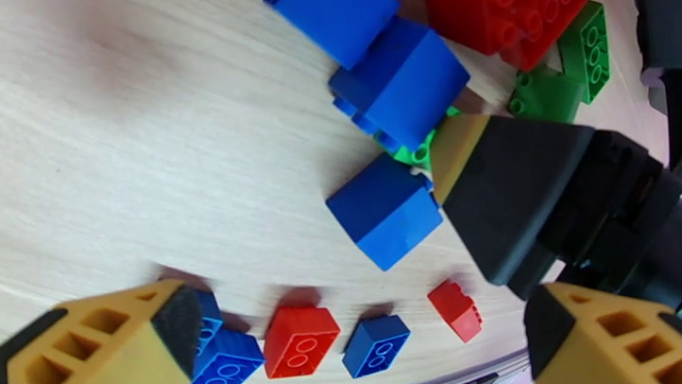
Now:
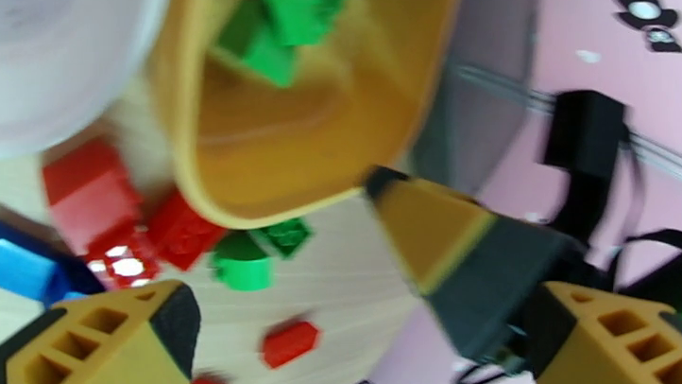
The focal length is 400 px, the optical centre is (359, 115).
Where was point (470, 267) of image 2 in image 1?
moved
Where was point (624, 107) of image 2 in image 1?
moved
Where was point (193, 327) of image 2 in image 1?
on the gripper
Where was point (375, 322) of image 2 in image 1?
hidden
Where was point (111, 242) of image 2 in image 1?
out of view
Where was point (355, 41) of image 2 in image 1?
out of view
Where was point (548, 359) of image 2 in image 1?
on the gripper
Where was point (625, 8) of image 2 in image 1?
out of view
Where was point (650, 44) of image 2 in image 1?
out of view
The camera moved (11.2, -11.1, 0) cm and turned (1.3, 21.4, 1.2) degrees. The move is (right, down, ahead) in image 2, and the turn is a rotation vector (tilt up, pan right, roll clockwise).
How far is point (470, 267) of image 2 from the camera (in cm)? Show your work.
Same point in image 1: it moved, so can't triangulate
Depth ~ 12.5 cm
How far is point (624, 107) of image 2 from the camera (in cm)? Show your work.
Same point in image 1: it moved, so can't triangulate
Depth ~ 17.2 cm
